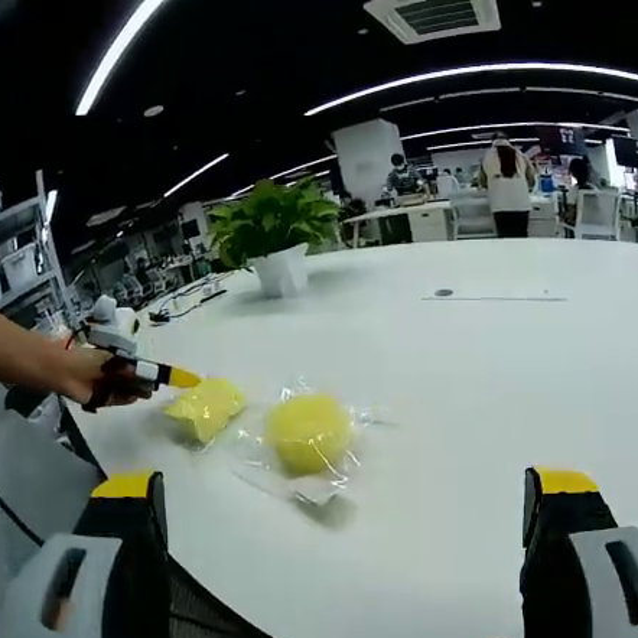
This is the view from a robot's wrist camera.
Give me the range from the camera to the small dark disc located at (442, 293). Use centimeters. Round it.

approximately 59 cm

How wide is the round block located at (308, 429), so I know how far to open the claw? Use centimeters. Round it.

approximately 7 cm

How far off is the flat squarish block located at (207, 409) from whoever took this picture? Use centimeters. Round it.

approximately 33 cm

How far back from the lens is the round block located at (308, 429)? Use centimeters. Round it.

approximately 26 cm

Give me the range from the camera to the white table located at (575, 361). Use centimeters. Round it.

approximately 30 cm

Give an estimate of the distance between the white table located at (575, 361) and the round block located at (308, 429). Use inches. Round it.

approximately 13 in

